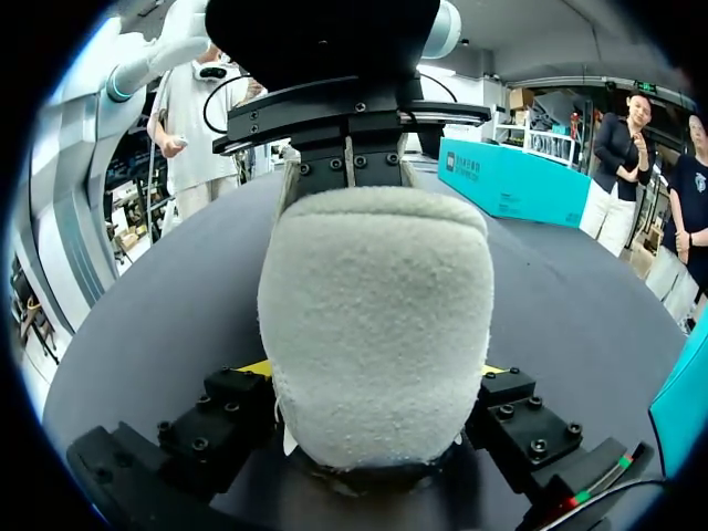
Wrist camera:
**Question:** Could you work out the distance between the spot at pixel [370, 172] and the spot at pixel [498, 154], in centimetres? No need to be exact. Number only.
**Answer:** 39

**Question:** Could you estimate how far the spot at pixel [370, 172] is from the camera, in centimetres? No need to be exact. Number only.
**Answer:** 9

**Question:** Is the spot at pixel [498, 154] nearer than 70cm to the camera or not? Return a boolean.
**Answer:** true

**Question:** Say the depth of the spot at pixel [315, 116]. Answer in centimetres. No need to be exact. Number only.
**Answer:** 8

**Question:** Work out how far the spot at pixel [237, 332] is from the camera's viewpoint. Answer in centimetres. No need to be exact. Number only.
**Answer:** 16

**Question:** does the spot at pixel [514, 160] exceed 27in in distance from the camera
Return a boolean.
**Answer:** false

